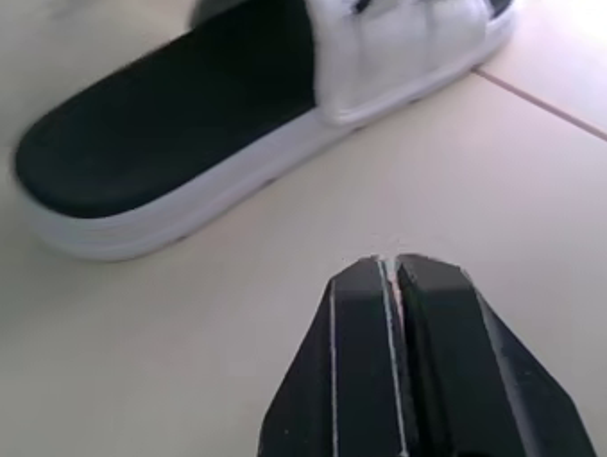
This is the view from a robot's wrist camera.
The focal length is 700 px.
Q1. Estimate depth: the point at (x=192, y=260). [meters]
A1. 0.254 m

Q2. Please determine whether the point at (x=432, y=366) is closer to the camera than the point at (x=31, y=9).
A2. yep

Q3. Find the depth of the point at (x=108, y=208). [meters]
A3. 0.244 m

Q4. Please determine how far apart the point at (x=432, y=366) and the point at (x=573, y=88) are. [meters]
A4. 0.281 m

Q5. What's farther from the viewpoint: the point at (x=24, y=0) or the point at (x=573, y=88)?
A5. the point at (x=24, y=0)

